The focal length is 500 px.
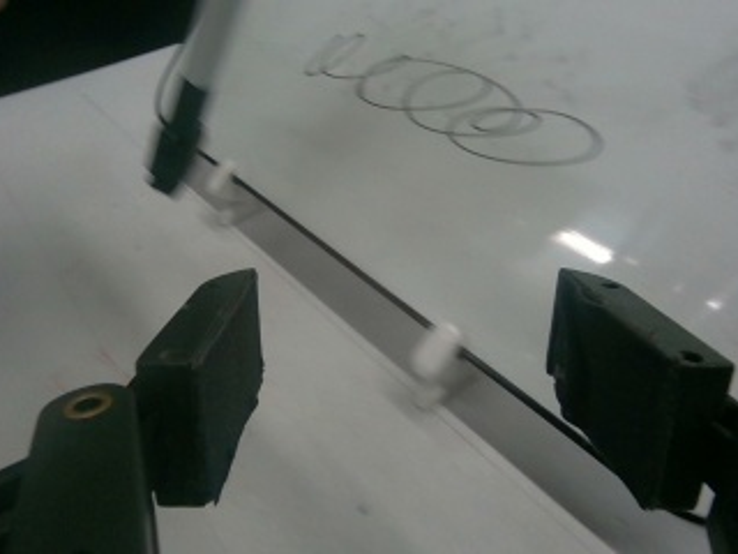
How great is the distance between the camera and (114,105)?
0.436 meters

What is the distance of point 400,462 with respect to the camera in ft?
0.629

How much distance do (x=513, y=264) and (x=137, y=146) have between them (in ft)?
1.040

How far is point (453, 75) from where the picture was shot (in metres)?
0.220

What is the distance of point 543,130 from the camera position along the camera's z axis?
0.631ft

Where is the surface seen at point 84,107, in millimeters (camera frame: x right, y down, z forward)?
(-251, -149, 434)

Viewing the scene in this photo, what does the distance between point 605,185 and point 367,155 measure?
106mm

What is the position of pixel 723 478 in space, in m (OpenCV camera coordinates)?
(0.048, 0.028, 0.069)

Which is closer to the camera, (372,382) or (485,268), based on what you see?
(485,268)

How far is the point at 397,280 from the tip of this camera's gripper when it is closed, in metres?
0.100

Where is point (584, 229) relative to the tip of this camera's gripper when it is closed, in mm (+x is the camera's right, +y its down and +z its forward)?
(68, -23, 63)

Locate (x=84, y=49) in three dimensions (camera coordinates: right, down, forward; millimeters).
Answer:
(-282, -225, 488)

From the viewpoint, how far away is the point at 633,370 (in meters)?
0.078

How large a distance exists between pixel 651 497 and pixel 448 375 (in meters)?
0.127

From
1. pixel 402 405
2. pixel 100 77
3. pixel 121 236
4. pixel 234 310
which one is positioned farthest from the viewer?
pixel 100 77

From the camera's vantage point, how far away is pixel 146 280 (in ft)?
0.896

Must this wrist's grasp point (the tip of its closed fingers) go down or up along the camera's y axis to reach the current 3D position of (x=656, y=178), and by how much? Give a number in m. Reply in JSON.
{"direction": "up", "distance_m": 0.039}

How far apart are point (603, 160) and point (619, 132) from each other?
0.011m

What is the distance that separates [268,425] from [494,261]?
11.2 cm

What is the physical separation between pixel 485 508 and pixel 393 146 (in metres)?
0.154

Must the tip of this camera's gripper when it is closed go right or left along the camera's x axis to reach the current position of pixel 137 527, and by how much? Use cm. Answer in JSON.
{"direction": "left", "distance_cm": 2.9}

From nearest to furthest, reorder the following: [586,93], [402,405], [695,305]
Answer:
[695,305] < [586,93] < [402,405]

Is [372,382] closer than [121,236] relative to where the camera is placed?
Yes

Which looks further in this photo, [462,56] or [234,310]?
[462,56]

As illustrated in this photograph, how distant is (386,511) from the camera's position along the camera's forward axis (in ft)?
0.588

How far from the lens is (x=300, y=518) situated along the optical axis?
179mm

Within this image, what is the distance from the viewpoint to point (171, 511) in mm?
184
